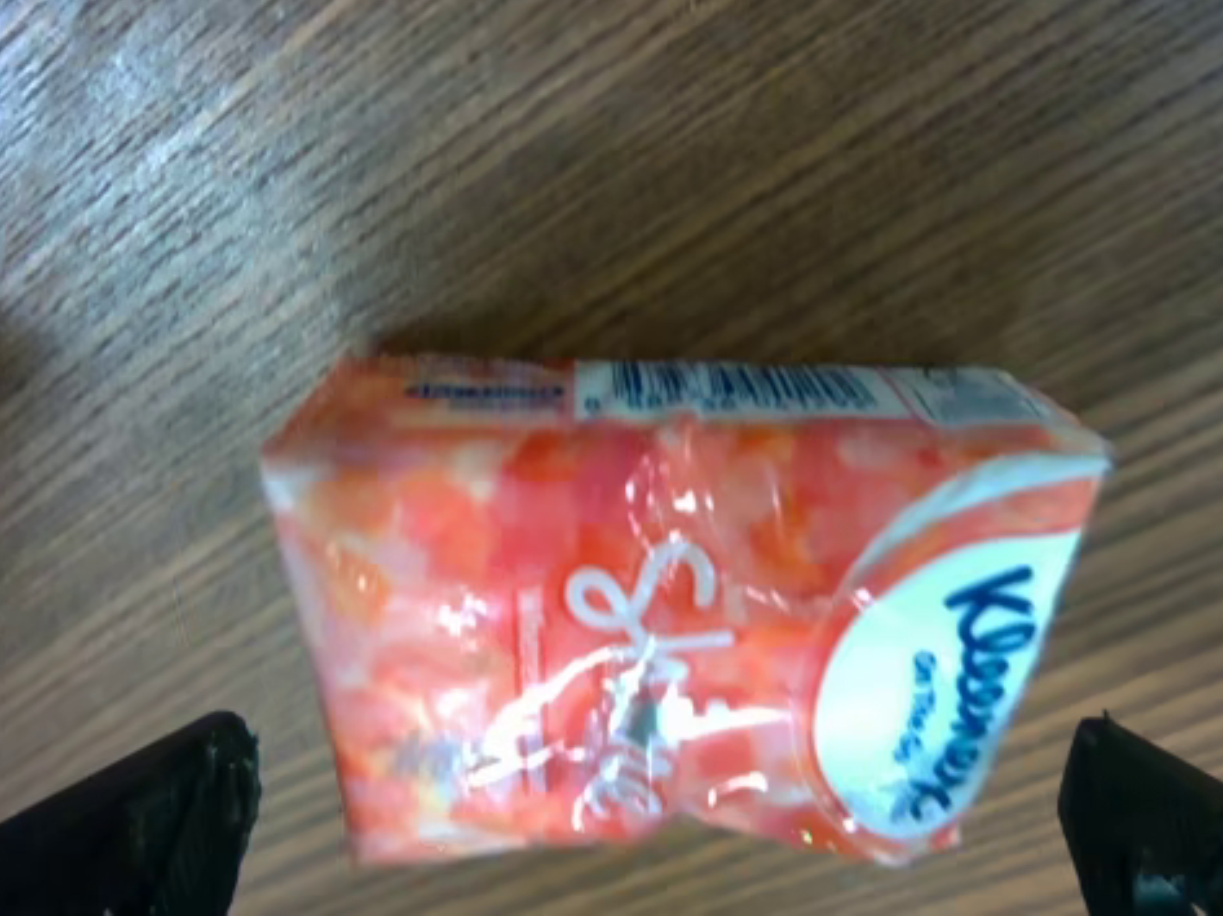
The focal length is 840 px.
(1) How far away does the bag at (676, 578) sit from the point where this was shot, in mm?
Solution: 73 millimeters
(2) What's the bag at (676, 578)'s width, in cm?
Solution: 4.5 centimeters
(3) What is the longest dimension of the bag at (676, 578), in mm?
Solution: 68 millimeters
